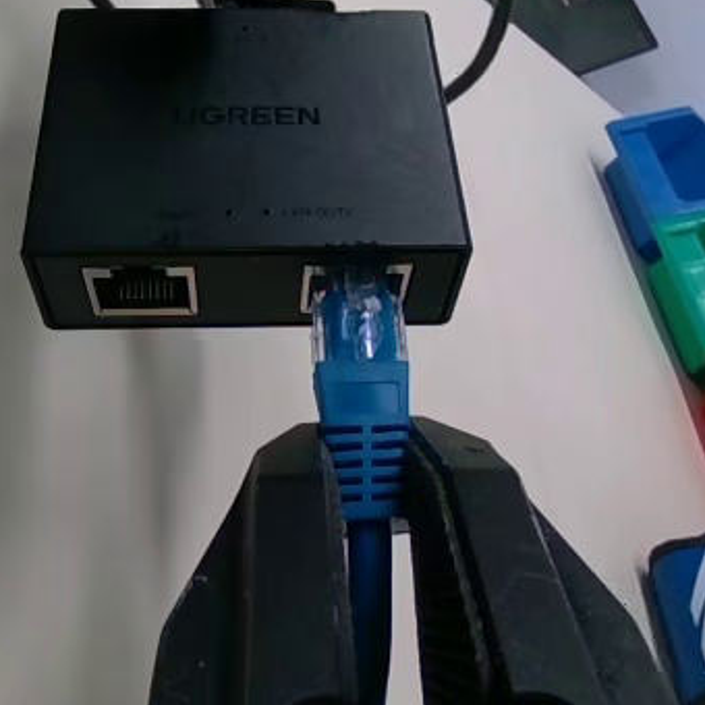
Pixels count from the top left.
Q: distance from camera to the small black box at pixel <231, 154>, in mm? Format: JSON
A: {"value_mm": 128}
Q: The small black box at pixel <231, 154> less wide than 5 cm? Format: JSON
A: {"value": false}
